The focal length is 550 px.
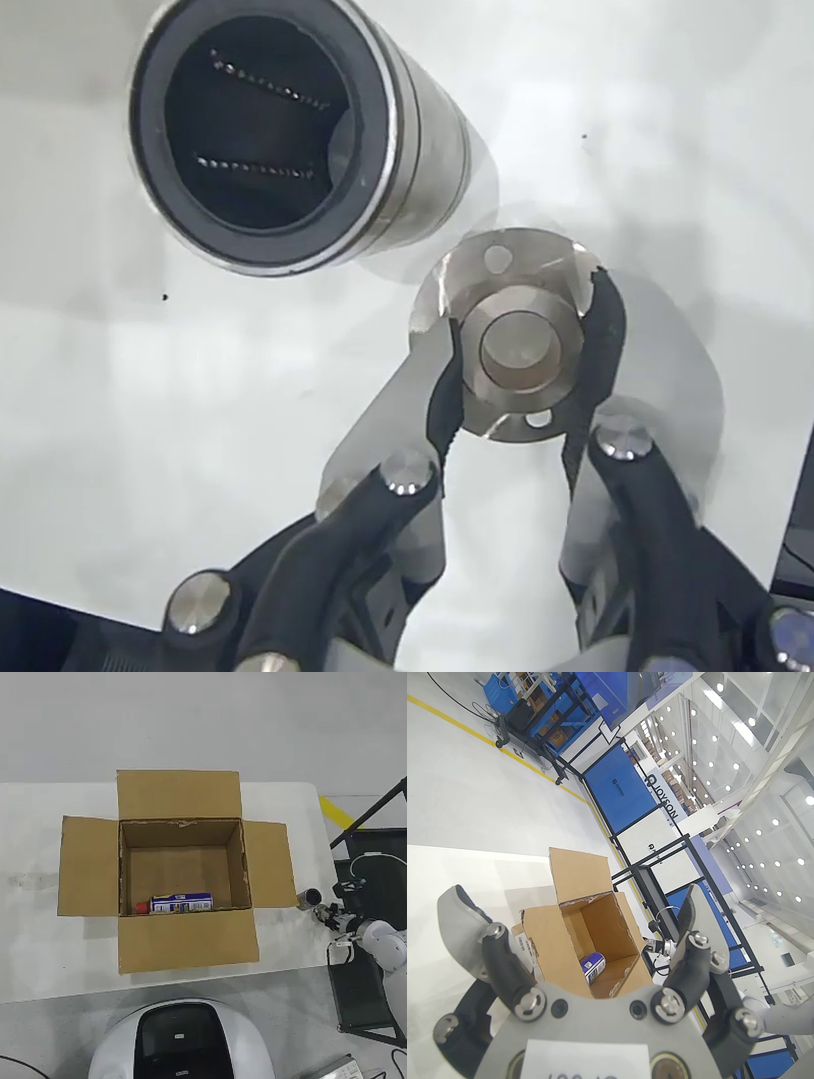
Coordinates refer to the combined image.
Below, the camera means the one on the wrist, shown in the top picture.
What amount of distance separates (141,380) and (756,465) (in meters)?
0.205

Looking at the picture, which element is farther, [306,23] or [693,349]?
[693,349]

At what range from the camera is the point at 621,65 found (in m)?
0.138

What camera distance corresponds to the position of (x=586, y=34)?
13.9 centimetres

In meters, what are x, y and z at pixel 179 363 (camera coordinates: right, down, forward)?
(-0.078, 0.010, 0.199)

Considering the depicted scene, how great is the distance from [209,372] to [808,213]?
19.2 cm

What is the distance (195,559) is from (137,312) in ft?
0.310

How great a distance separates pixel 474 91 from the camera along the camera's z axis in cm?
15.1

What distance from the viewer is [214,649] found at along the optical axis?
2.90 inches

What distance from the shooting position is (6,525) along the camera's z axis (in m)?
0.239

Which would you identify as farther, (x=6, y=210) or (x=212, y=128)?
(x=6, y=210)

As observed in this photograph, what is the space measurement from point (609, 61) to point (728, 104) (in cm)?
3.4

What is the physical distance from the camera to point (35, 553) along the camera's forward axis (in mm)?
238

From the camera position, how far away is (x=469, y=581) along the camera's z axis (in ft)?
0.606

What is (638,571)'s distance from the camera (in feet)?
0.225

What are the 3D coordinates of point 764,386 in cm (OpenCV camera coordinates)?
(10.1, 1.5, 14.3)

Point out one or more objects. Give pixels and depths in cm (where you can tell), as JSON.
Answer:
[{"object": "hollow steel cylinder", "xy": [297, 117]}, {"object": "small flanged steel bushing", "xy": [500, 273], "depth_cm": 12.8}, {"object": "white table", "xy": [124, 423], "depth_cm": 21.2}]

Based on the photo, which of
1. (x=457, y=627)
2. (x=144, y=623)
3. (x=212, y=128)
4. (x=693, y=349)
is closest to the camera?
(x=212, y=128)
